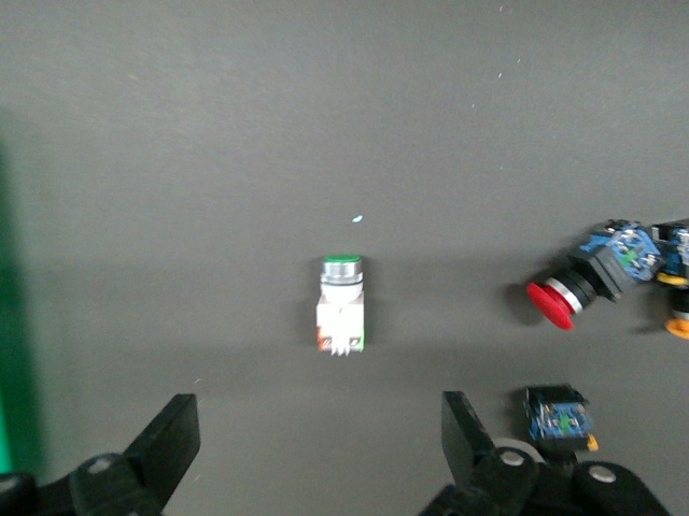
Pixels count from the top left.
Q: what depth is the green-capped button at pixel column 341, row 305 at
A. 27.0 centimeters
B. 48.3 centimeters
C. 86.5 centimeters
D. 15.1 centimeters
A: A
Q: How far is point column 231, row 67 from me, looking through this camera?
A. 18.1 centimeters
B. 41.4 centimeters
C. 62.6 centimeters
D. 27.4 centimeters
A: D
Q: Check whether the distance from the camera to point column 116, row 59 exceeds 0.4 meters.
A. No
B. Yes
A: A
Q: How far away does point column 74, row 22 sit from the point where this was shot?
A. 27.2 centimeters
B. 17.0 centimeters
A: A
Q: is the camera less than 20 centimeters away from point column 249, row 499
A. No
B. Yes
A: A
